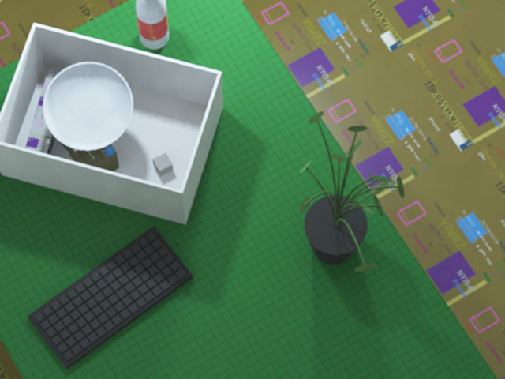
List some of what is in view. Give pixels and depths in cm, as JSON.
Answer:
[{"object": "bowl", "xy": [87, 106], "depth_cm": 346.2}]

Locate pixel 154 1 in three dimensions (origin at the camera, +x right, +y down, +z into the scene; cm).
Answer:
(-19.1, -36.6, 345.5)

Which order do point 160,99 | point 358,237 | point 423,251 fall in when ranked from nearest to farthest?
point 358,237, point 160,99, point 423,251

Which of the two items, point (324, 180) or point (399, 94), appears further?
point (399, 94)

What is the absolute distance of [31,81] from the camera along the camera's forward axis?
352.9 centimetres

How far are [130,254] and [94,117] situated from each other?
0.277 meters

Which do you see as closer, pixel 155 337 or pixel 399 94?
pixel 155 337

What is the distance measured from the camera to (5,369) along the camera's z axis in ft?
13.264

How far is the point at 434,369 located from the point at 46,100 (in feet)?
2.968

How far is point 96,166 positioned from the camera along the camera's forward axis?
3.438 meters

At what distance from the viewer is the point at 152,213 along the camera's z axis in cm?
347.3

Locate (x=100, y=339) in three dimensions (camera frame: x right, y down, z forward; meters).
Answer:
(-0.289, 0.285, 3.379)

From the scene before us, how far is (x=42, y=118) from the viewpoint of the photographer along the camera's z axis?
3.516m

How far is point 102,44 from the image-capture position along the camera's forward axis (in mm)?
3436

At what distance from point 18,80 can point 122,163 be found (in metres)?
0.269

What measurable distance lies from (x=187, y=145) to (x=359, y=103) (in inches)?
33.55

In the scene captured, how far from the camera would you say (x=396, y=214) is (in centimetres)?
418.2

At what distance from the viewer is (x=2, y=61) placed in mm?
4324
